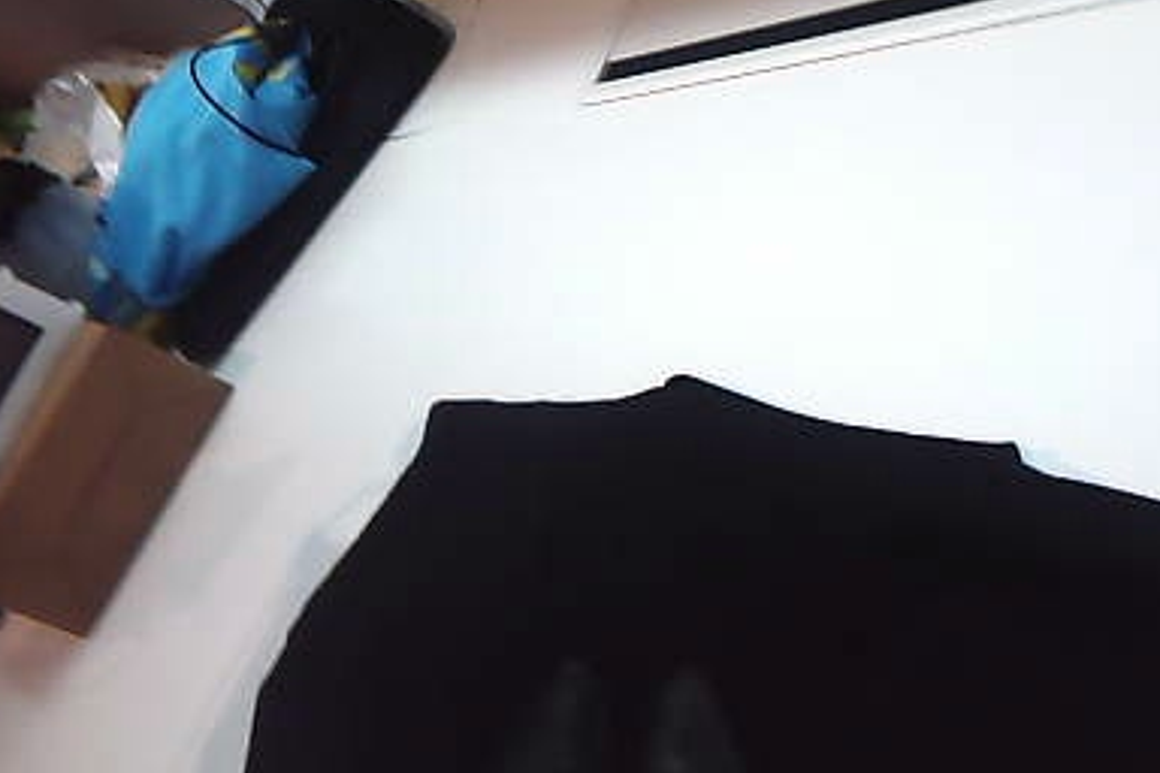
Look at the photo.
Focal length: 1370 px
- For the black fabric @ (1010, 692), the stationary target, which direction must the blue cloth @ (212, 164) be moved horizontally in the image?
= right
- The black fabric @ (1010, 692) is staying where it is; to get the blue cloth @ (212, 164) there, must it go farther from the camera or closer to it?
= closer
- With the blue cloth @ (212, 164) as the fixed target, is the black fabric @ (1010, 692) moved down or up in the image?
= up
